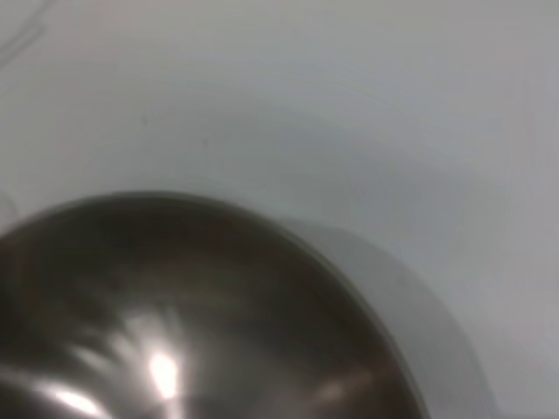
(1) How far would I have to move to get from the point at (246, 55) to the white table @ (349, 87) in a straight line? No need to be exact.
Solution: Roughly 73 mm in a straight line.
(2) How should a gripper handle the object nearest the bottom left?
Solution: Grip it gently by its edge, since its smooth, shiny surface could be slippery or easily scratched.
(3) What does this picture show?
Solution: A slightly blurry close-up shows part of a dark, shiny, round metallic object resting on a plain whitish surface, with a shadow beside it.
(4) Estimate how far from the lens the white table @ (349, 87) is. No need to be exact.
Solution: The depth is 332 mm.
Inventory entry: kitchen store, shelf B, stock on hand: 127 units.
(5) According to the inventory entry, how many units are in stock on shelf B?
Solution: The entry lists 127 units in stock.
